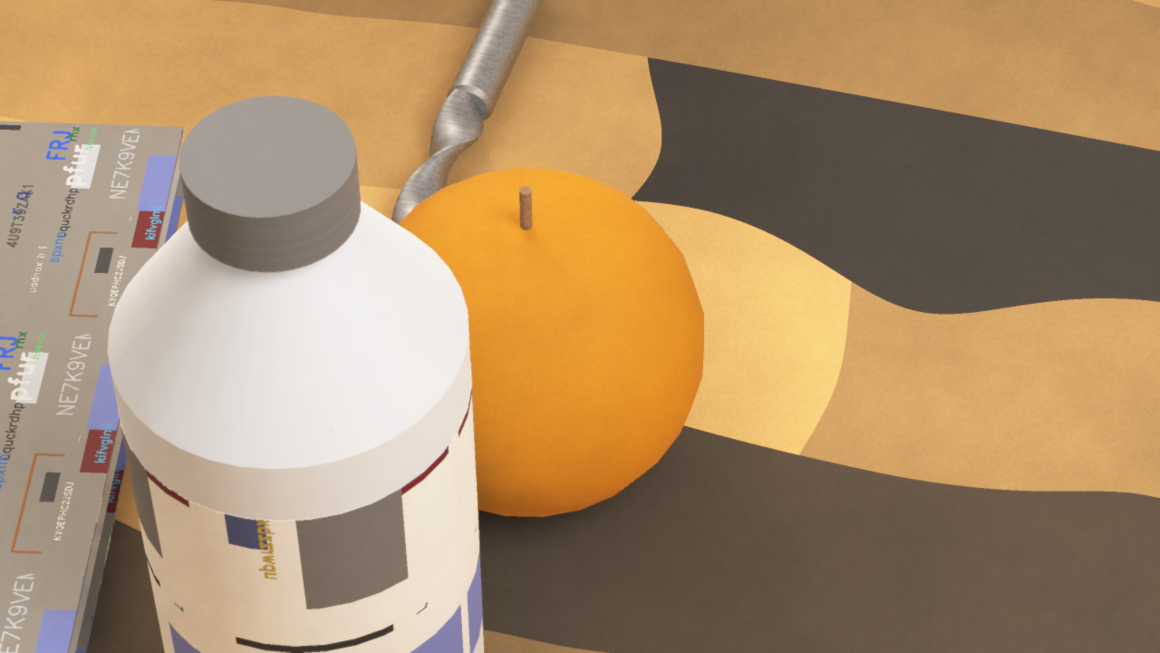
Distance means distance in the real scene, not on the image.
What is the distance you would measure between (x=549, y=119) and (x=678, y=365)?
136 mm

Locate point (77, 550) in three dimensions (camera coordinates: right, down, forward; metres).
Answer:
(-0.105, 0.047, 0.559)

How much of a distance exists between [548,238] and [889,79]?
0.547ft

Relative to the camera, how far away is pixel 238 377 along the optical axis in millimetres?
461

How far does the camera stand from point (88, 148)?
0.64 m

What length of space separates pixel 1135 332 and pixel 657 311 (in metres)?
0.14

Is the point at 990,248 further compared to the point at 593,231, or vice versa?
the point at 990,248

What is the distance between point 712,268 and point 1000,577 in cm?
10.9

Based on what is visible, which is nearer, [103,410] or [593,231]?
[593,231]

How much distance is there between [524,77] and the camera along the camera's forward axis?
68.1cm

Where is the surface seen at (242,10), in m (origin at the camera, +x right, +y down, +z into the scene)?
(-0.088, -0.082, 0.699)

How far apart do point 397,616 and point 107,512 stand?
0.11m

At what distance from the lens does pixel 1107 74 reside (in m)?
0.68

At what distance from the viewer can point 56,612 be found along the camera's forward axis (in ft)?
1.80

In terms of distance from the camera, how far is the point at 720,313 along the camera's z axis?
62.5 centimetres

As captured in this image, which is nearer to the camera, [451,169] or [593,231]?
[593,231]

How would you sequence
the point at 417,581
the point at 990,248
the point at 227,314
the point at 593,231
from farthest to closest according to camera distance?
1. the point at 990,248
2. the point at 593,231
3. the point at 417,581
4. the point at 227,314

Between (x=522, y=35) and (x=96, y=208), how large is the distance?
0.12 metres

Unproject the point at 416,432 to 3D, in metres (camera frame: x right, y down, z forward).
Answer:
(-0.029, 0.019, 0.472)

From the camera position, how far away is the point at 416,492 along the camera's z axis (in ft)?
1.58

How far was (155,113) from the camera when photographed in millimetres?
672

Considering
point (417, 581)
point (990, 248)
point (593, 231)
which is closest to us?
point (417, 581)

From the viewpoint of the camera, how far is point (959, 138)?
2.184ft
